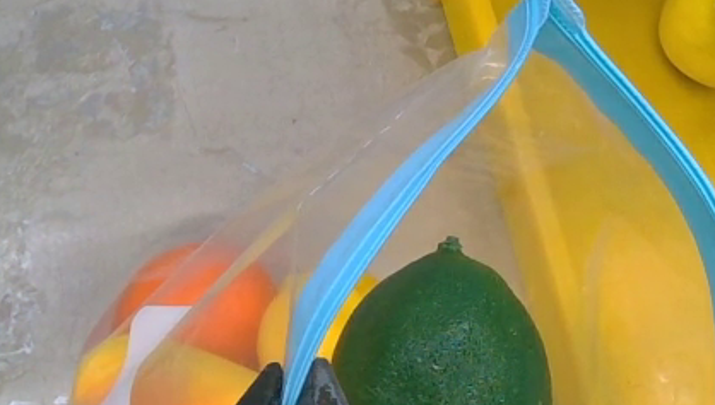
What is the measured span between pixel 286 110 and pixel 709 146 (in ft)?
0.81

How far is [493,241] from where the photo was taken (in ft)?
1.29

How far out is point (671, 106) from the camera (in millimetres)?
440

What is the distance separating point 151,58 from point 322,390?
1.042 feet

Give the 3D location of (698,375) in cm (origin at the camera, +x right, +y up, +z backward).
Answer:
(17.6, -8.9, -37.7)

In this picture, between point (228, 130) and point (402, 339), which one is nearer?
point (402, 339)

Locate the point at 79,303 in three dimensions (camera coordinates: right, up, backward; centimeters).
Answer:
(-13.5, -4.9, -34.9)

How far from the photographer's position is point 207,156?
0.39 metres

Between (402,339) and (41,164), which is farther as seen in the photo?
(41,164)

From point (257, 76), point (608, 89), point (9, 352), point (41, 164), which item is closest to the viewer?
point (608, 89)

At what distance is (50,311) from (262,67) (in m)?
0.17

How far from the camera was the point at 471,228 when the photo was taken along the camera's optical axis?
1.294ft

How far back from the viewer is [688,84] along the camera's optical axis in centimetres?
44.7

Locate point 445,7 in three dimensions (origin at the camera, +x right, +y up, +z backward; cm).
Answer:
(5.0, 11.1, -42.9)

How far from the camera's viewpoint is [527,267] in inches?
14.11

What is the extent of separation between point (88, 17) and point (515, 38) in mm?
306

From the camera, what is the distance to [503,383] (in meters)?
0.20

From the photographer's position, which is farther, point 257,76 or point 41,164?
point 257,76

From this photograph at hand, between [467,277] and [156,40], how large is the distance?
259 mm

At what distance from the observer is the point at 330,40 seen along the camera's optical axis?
421 millimetres

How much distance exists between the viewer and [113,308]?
34.7cm

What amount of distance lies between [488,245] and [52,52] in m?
0.25

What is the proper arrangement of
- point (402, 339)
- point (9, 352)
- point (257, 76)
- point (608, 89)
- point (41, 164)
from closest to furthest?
point (608, 89)
point (402, 339)
point (9, 352)
point (41, 164)
point (257, 76)
